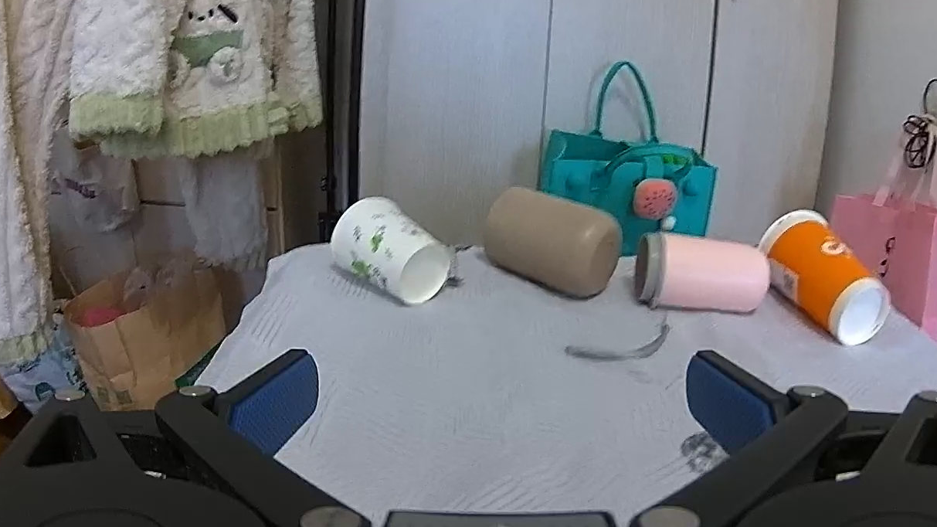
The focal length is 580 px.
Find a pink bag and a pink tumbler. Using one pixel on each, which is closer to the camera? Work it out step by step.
Pink bag: at (903, 236), depth ≈ 86.5 cm
Pink tumbler: at (680, 271), depth ≈ 45.4 cm
Depths: 45.4 < 86.5
Closer to the camera: pink tumbler
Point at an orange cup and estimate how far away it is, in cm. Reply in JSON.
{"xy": [817, 271], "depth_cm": 44.9}
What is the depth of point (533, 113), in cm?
106.9
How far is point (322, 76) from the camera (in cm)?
115.6
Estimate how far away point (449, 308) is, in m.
0.442
